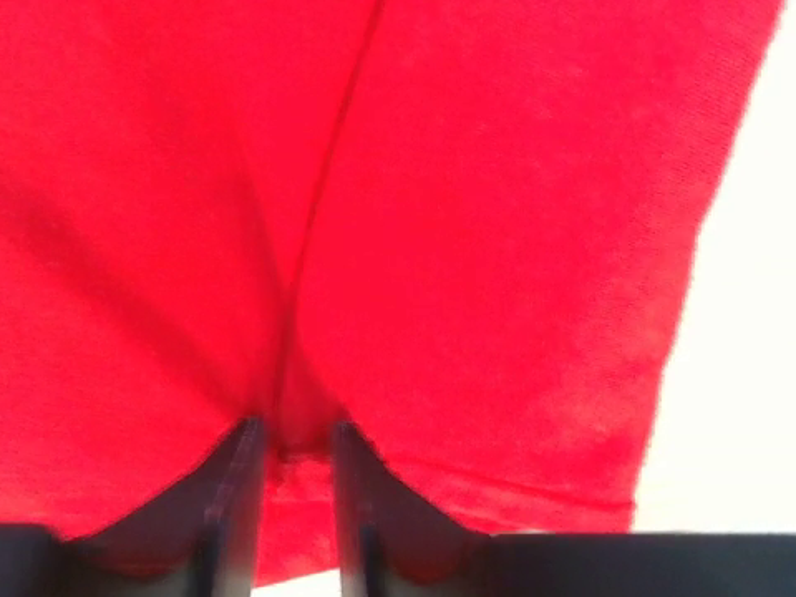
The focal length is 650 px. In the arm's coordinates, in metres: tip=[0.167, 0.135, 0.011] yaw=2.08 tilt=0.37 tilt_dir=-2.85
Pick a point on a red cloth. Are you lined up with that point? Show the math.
Red cloth: pixel (101, 213)
Going straight down, the gripper lands at: (293, 436)
Gap right in the picture: about -0.037 m
Gap up in the picture: about 0.054 m
Picture right, in the arm's axes = (cos(yaw), sin(yaw)) = (cos(2.08), sin(2.08)) = (-0.487, 0.873)
Picture up, in the arm's axes = (-sin(yaw), cos(yaw)) = (-0.873, -0.487)
Move = gap right * picture right + gap up * picture up = -0.037 * (-0.487, 0.873) + 0.054 * (-0.873, -0.487) = (-0.029, -0.059) m
New position = tip + move = (0.167, 0.135) + (-0.029, -0.059) = (0.138, 0.076) m
Distance to move = sqrt((-0.029)^2 + (-0.059)^2) = 0.066 m
Lined up (within 0.02 m)? 0.066 >= 0.02, so no
